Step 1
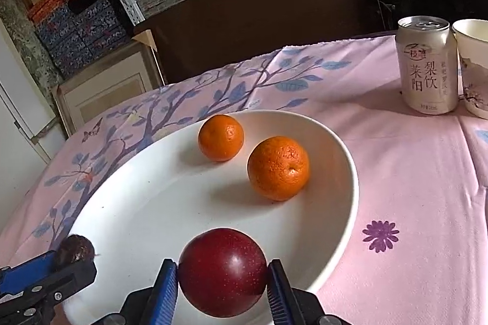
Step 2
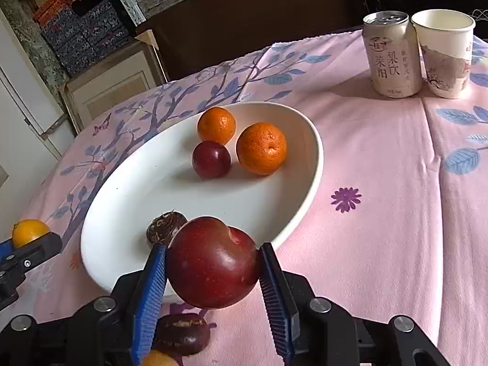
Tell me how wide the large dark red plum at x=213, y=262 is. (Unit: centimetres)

3.8 cm

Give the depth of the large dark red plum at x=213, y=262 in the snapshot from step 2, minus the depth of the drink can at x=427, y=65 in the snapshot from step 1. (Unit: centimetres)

-9.0 cm

